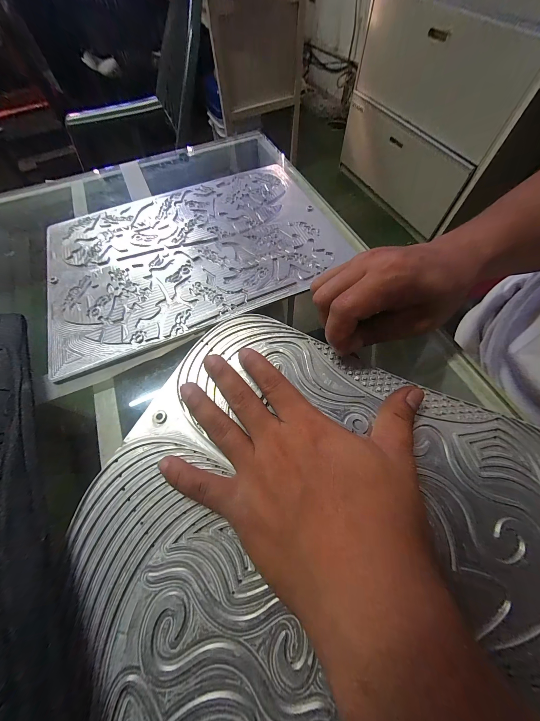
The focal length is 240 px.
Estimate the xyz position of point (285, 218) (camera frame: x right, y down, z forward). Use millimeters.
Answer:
(17, -154, 263)

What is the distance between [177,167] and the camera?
1.098 feet

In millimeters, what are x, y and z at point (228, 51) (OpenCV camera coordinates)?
(-184, -1383, 1078)

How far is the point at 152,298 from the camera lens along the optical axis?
21.7 cm

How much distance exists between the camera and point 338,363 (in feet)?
0.600

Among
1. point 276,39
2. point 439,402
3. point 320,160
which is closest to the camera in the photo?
point 439,402

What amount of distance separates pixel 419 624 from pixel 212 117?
191.4cm

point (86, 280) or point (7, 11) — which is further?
point (7, 11)

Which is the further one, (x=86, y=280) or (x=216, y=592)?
(x=86, y=280)

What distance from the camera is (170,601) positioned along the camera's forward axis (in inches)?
4.82

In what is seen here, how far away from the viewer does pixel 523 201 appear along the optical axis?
0.662ft

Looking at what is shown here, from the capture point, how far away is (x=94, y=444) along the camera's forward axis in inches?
6.59

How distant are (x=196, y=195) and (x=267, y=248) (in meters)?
0.127

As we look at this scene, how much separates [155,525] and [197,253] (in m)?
0.225

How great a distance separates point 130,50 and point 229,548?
213.9 cm

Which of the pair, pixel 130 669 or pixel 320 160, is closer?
pixel 130 669

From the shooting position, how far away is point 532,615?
0.116 metres

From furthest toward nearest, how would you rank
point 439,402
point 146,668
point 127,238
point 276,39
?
point 276,39, point 127,238, point 439,402, point 146,668

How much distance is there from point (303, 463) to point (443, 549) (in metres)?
0.092

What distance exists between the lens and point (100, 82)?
134.6 centimetres

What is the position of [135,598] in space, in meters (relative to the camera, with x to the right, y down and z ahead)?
(-0.070, 0.123, 0.125)

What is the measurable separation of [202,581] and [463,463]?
0.165m

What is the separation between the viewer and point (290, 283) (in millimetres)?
221
